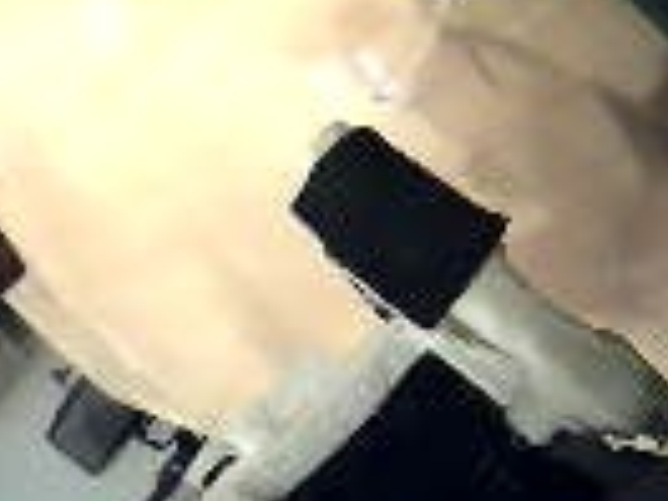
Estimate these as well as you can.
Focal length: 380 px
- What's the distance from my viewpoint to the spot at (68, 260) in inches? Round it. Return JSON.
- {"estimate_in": 10}
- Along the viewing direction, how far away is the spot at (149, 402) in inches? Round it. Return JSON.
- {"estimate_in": 22}
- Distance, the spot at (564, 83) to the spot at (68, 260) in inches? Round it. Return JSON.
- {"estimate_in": 12}
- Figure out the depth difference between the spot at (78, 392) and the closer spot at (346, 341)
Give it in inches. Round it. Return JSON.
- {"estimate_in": 74}
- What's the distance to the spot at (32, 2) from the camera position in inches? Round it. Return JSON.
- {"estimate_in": 3}
